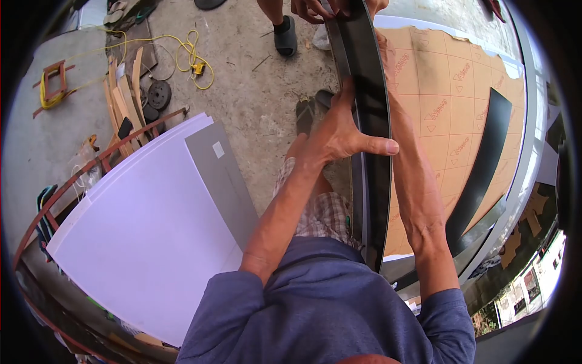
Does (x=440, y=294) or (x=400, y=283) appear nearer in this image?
(x=440, y=294)

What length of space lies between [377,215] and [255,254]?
1.386 ft

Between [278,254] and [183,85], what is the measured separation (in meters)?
1.259

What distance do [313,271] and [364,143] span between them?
256 millimetres

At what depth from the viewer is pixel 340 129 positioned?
9.46 inches

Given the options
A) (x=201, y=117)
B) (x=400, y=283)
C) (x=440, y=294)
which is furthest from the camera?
(x=201, y=117)

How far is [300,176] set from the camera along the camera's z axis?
27.7 cm

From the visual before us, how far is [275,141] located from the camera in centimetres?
118.0

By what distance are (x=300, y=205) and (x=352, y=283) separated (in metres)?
0.177

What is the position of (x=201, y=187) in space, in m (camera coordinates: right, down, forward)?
(-0.485, 0.001, 0.992)

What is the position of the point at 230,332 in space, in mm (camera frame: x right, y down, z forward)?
(-67, 174, 166)

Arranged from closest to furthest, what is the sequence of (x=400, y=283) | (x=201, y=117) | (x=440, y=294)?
(x=440, y=294), (x=400, y=283), (x=201, y=117)

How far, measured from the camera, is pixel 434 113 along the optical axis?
295mm

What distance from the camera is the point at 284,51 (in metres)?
0.817

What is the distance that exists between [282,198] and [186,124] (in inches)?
37.20

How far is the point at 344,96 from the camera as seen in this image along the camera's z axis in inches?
9.87

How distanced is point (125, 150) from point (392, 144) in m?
1.304

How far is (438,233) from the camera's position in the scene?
8.55 inches

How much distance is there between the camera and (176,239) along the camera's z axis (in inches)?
32.83

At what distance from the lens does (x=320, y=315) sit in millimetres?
203

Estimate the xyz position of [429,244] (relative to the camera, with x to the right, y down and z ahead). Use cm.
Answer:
(22.7, 8.9, 22.0)

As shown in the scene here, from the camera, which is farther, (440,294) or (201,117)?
(201,117)
